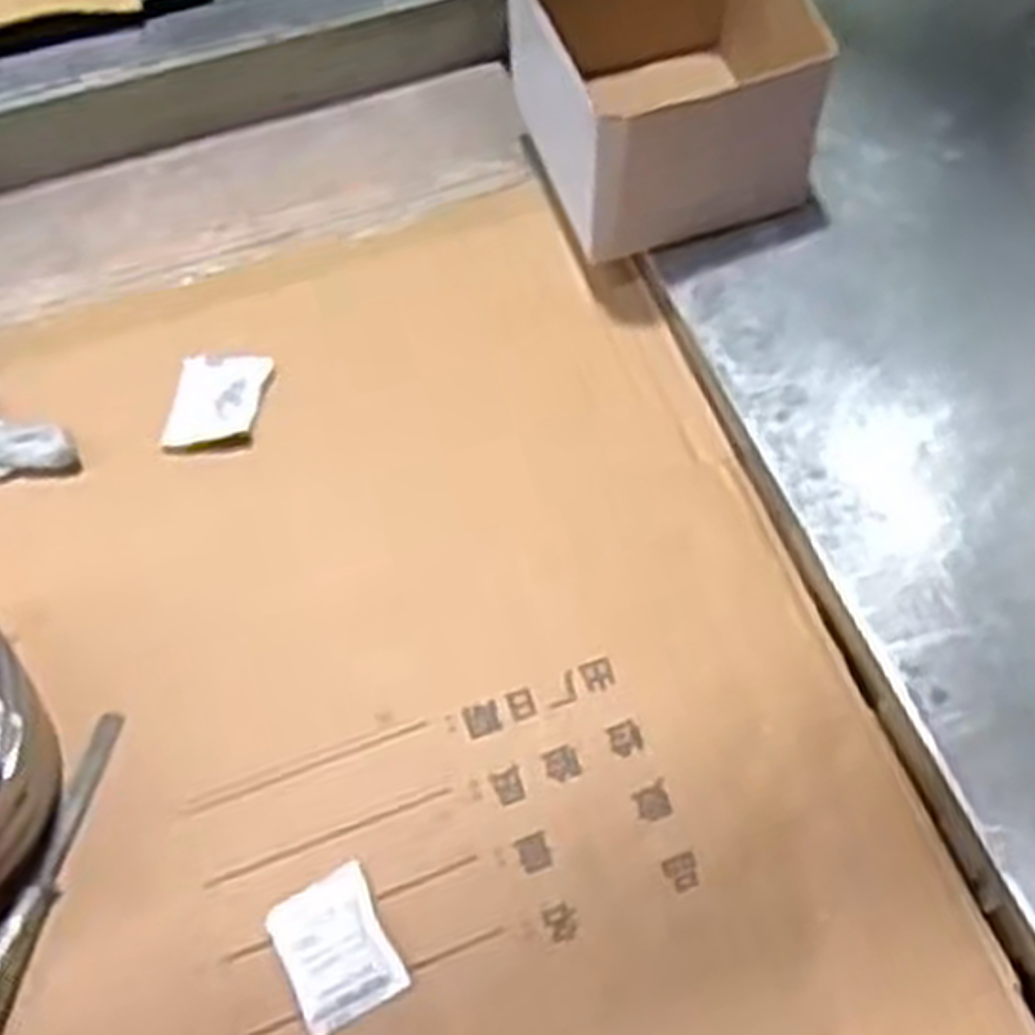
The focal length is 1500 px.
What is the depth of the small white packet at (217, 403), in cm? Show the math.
Opposite edges: (161, 447), (272, 358)
Real size: about 7.2 cm
Size in pixels = sqrt((272 - 161)^2 + (447 - 358)^2) = 142 px
Distance = focal length * real size / size in pixels = 1500 * 7.2 / 142 = 76.1 cm
